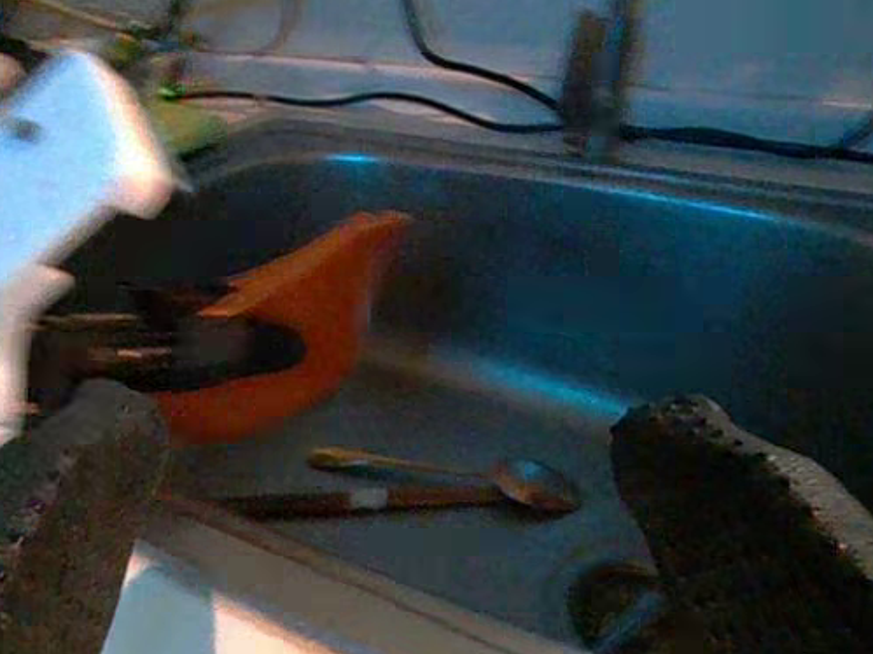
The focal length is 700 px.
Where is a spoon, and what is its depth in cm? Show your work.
Location: (532, 483)
Edges: (331, 447), (574, 492)
Apparent size = √((574 - 331)² + (492 - 447)²) = 247 px
True size ≈ 17.3 cm
Distance from the camera = focal length × true size / apparent size = 700 × 17.3 / 247 = 49.0 cm
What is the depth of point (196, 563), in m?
0.199
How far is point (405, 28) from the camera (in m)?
0.580
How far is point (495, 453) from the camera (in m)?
0.514
